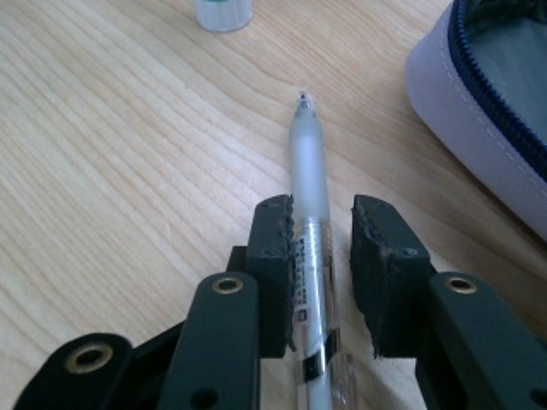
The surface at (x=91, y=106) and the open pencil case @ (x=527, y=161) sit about 14 centimetres from each other.
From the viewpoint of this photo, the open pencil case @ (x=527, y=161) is 8 centimetres away.
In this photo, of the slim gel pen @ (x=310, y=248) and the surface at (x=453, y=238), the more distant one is the surface at (x=453, y=238).
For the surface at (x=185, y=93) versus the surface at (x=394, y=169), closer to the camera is the surface at (x=394, y=169).
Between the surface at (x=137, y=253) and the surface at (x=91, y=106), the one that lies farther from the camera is the surface at (x=91, y=106).
